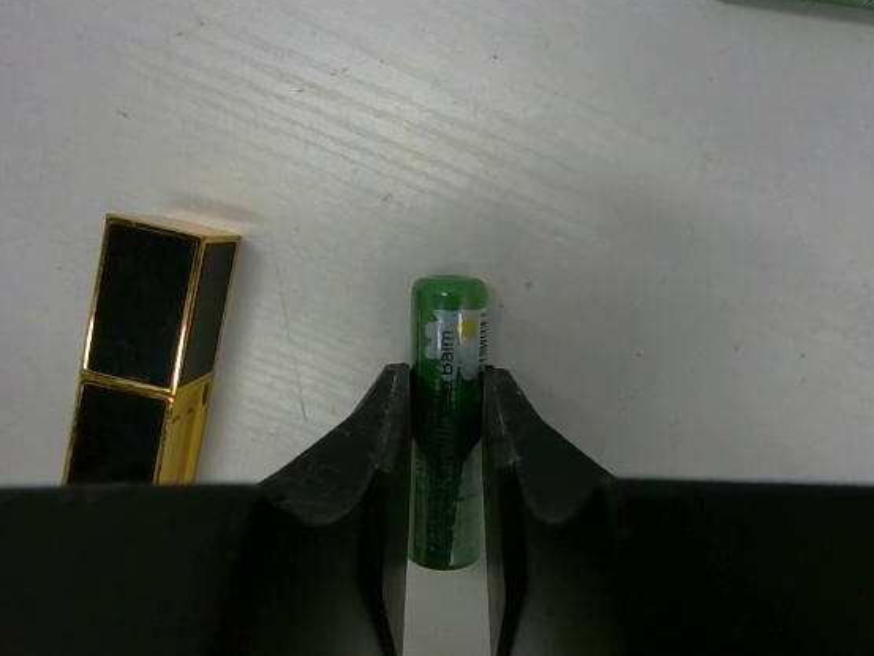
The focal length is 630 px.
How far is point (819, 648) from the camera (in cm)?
2.8
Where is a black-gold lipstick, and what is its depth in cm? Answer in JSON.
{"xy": [146, 353], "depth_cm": 13.7}
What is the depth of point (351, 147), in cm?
15.1
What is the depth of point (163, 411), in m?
0.139
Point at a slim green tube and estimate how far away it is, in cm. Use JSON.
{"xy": [449, 326], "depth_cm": 13.9}
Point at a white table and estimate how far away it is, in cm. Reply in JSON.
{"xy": [612, 203], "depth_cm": 15.2}
